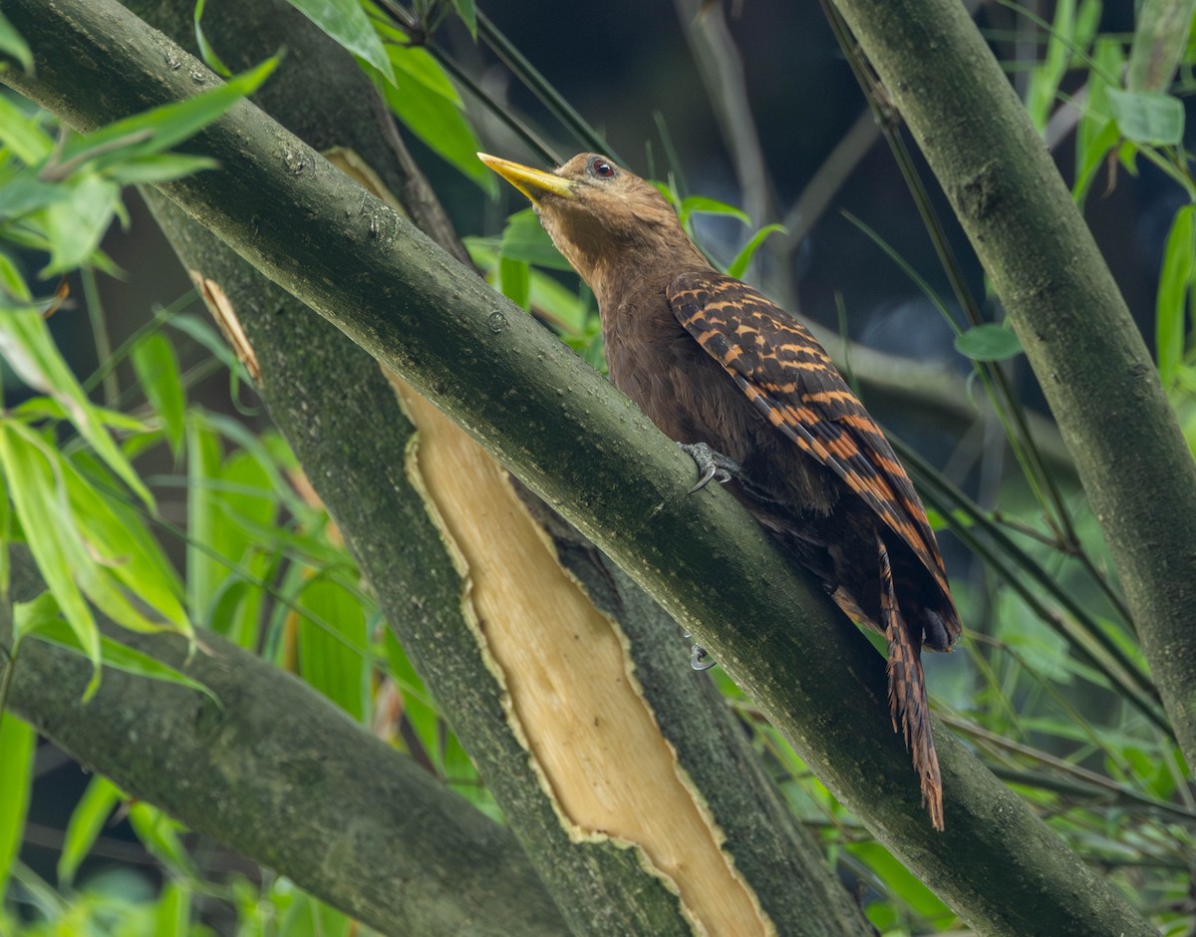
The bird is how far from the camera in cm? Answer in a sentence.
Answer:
The camera sees the bird at a depth of 66.6cm.
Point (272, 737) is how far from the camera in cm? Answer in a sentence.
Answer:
The camera sees point (272, 737) at a depth of 65.6cm.
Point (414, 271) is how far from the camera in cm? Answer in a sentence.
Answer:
The camera sees point (414, 271) at a depth of 50.0cm.
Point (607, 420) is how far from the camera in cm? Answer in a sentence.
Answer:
The camera sees point (607, 420) at a depth of 51.6cm.
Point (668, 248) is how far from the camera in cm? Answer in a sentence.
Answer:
The camera sees point (668, 248) at a depth of 76.3cm.
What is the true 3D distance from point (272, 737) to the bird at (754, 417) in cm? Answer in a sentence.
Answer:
The actual distance between point (272, 737) and the bird at (754, 417) is close to 19.7cm.
